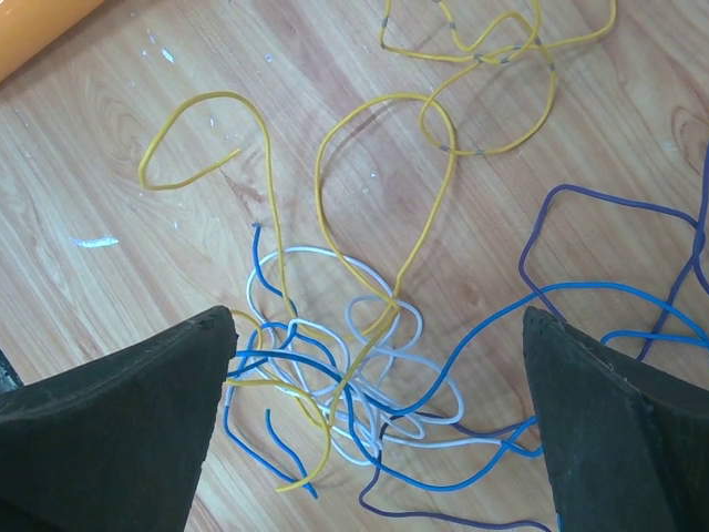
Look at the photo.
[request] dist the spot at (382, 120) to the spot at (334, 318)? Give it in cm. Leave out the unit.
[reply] 8.9
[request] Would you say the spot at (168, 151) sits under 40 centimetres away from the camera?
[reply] yes
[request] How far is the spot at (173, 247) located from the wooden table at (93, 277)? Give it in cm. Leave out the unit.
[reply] 5.9
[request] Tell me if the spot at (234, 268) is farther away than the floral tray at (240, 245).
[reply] not in this picture
